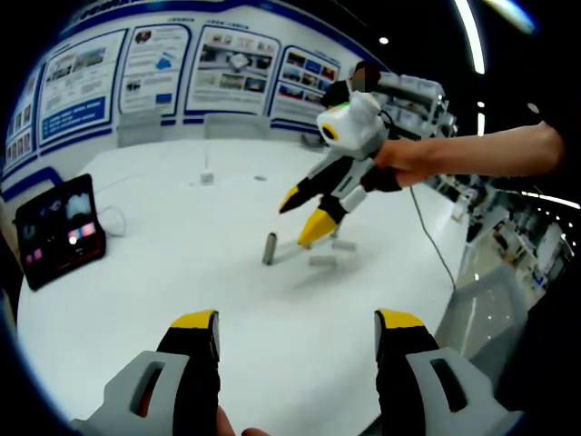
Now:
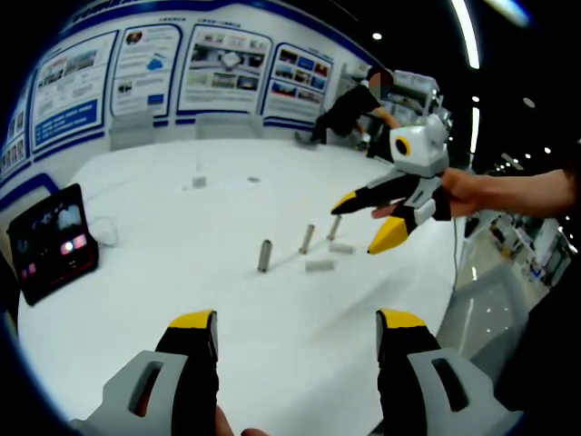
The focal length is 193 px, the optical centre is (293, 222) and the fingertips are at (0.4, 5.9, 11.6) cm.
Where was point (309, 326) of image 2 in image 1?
[311, 322]
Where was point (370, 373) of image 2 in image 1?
[369, 373]
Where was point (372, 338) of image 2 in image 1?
[371, 338]
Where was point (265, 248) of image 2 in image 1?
[270, 241]
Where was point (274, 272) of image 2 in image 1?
[279, 266]
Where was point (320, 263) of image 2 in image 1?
[323, 259]
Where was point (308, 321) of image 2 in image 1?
[310, 317]
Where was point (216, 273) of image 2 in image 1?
[221, 266]
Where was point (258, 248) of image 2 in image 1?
[263, 241]
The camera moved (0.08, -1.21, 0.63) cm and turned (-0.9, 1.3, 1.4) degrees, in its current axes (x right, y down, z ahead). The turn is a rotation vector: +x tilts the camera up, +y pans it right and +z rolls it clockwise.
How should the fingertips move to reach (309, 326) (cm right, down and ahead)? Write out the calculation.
Same point in image 1: (311, 322)
Lens distortion: too large to triangulate
Estimated depth ≈ 22.3 cm
Right of the camera ≈ 2.0 cm
Down from the camera ≈ 13.5 cm
Offset = (right, down, depth) − fingertips = (2.0, 13.5, 22.3) − (0.4, 5.9, 11.6) = (1.6, 7.6, 10.7) cm
Between the fingers? no
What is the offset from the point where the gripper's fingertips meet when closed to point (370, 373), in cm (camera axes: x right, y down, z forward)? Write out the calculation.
Same point in image 1: (369, 373)
Lens distortion: too large to triangulate
Estimated depth ≈ 17.1 cm
Right of the camera ≈ 9.7 cm
Down from the camera ≈ 19.0 cm
Offset = (right, down, depth) − fingertips = (9.7, 19.0, 17.1) − (0.4, 5.9, 11.6) = (9.3, 13.1, 5.5) cm
Between the fingers? no
